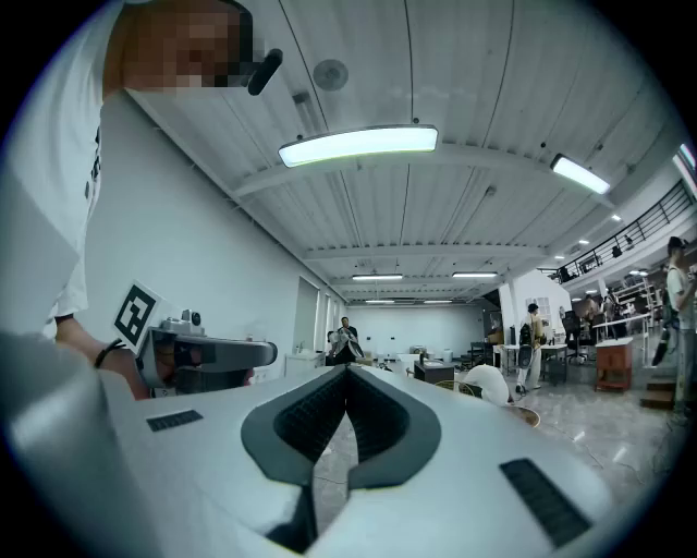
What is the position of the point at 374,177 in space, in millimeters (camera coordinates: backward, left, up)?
(-1635, -279, 1167)

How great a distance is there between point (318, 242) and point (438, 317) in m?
4.764

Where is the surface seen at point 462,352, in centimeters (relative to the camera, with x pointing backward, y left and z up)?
(-491.6, -403.4, -251.3)

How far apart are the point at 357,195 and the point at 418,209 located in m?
0.870

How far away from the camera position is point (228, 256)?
171.3cm

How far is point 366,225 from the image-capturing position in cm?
248.0

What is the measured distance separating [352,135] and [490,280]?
5.300 metres

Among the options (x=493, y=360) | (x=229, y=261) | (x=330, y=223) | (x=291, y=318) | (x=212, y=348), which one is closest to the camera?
(x=212, y=348)

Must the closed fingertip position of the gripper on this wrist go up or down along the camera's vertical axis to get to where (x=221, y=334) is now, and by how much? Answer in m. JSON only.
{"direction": "down", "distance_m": 0.537}

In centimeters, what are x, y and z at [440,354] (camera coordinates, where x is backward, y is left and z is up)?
(-502.6, -318.5, -253.2)

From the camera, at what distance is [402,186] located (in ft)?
5.666

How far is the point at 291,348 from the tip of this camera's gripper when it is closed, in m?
3.252

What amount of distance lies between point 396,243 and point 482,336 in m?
5.079

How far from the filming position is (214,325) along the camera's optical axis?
4.811ft

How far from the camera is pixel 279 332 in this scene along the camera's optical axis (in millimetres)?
2622

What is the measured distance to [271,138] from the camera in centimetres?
115.0

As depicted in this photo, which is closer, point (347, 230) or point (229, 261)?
point (229, 261)

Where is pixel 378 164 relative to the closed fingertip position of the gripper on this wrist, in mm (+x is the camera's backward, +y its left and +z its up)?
(-1158, -268, 1101)

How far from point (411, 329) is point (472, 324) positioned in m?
2.268

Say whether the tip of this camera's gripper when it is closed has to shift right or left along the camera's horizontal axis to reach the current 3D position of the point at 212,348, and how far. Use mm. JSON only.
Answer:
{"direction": "left", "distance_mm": 126}

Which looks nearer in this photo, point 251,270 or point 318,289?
point 251,270

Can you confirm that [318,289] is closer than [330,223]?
No

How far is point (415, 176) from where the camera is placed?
61.32 inches

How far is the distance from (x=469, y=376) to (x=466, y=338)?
3.954 m

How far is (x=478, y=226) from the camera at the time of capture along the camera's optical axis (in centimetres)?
218.5

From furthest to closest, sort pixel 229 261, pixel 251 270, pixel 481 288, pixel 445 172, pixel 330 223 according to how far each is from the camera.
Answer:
pixel 481 288, pixel 330 223, pixel 251 270, pixel 229 261, pixel 445 172

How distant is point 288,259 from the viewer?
9.936 ft
